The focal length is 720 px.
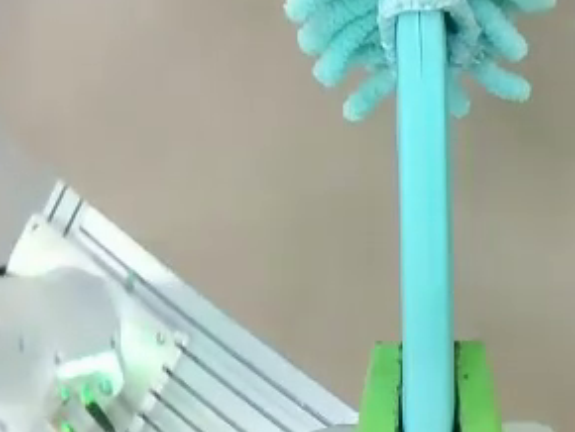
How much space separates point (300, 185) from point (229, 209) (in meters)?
0.06

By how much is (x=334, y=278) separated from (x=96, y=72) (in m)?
0.28

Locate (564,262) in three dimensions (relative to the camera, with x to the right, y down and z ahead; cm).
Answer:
(17.7, 3.2, 43.6)

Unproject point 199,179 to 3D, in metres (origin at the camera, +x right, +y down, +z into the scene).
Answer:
(-0.069, -0.028, 0.551)

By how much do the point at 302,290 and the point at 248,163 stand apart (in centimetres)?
10.3

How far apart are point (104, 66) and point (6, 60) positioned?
12.9cm

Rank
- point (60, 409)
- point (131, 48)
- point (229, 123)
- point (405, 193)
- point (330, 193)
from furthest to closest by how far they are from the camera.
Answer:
point (60, 409)
point (131, 48)
point (229, 123)
point (330, 193)
point (405, 193)

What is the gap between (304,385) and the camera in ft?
2.14

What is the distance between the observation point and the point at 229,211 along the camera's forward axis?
538 mm

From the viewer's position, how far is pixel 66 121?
24.12 inches

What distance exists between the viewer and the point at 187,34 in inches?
22.37

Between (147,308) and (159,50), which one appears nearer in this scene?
(159,50)

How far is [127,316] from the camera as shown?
726 millimetres

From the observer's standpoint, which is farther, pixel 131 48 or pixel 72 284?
pixel 72 284

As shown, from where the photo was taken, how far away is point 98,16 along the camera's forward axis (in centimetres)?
60.9

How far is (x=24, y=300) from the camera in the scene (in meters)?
0.64

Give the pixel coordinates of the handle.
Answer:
(427, 260)

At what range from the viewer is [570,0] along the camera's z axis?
0.45 metres
